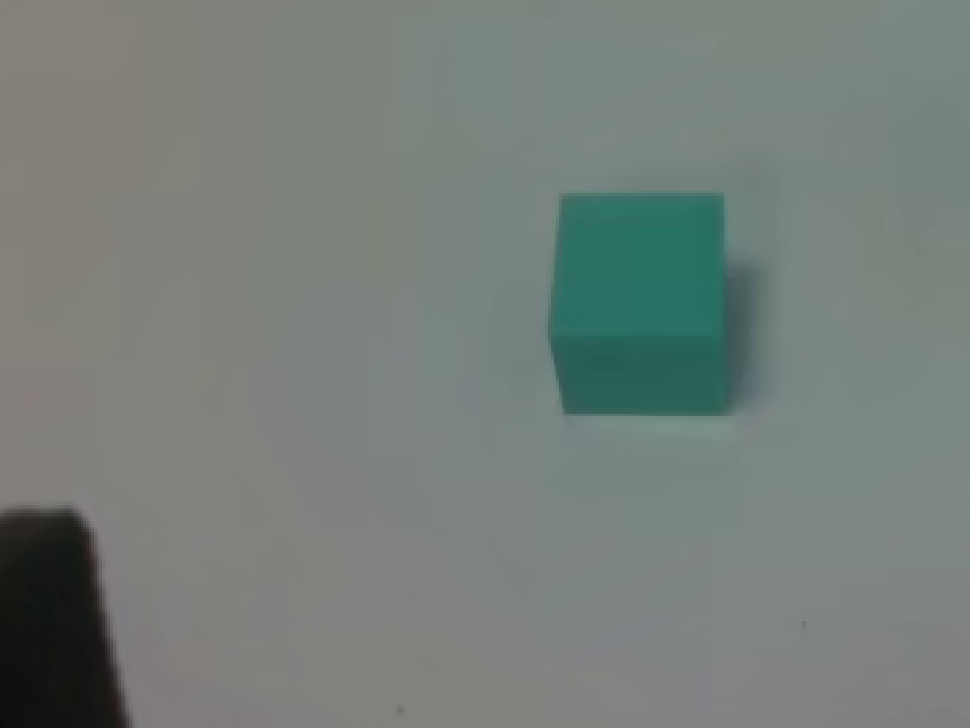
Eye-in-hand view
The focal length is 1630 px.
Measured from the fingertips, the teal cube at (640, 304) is 25.8 cm away.
